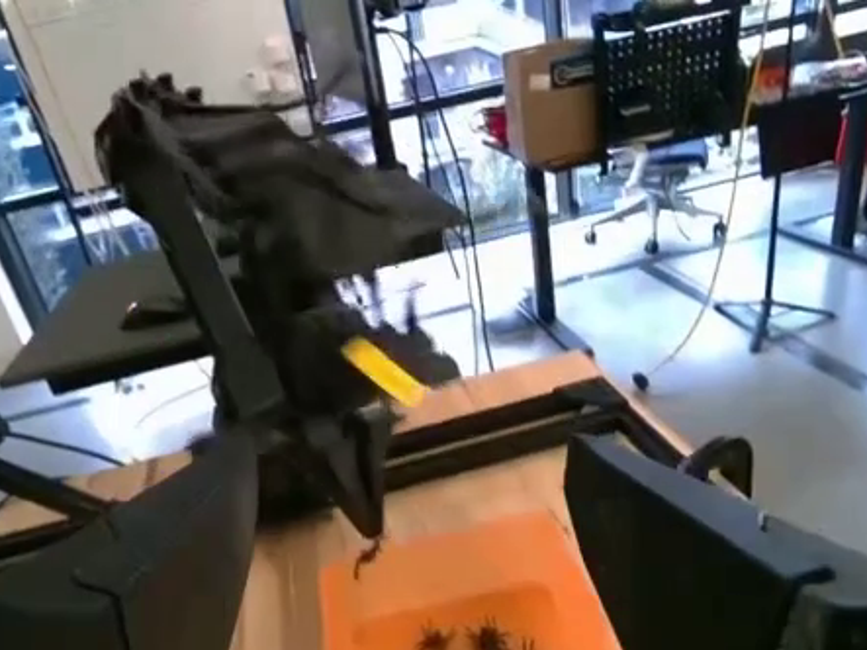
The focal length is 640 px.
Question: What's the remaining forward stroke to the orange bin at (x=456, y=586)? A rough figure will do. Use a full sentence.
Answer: Along where the gripper points, the separation between its tips and the orange bin at (x=456, y=586) is 323 millimetres.

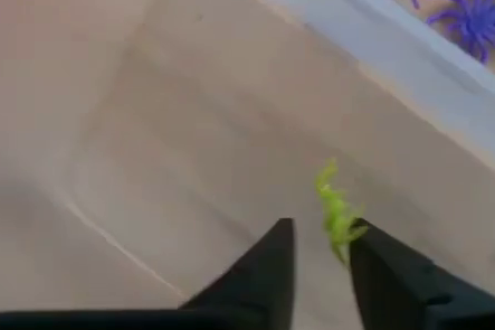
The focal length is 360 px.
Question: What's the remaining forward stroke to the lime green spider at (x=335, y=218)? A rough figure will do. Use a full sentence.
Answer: Along where the gripper points, the separation between its tips and the lime green spider at (x=335, y=218) is 8 millimetres.

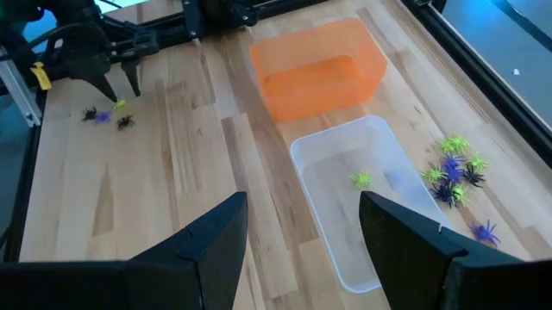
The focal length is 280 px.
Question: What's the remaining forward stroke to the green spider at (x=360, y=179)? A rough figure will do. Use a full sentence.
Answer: Along where the gripper points, the separation between its tips and the green spider at (x=360, y=179) is 254 millimetres.

